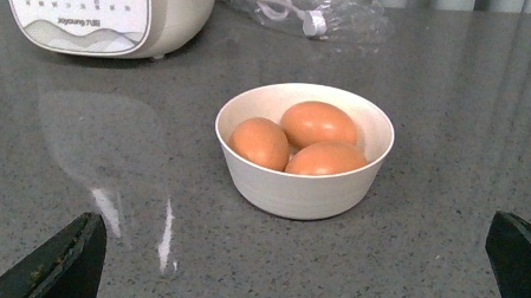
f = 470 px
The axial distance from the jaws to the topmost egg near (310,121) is 8.5 inches.
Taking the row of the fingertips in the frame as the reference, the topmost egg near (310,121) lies above it.
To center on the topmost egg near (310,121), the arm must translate right.
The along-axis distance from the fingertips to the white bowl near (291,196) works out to 5.8 inches.
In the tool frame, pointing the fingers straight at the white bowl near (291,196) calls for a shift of 0.7 inches right and 4.4 inches down.
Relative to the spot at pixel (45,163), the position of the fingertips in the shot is lower.
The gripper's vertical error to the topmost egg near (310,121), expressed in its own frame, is 3.9 inches down.
